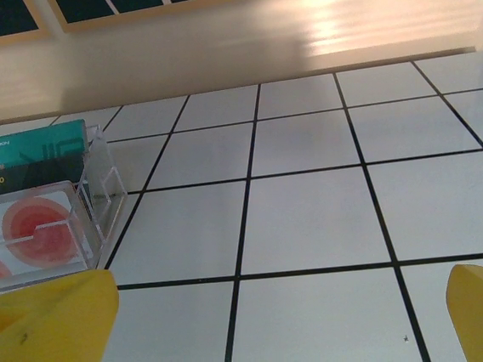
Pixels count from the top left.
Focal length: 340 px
Annotating this image, I draw a line starting at the gripper and ending at the teal card located at (47, 152). Does it head right or left?
Left
If you index the photo as a matrix with rows counted from the top, does the teal card located at (47, 152) sit in a later row than the red-marked card located at (38, 231)?
No
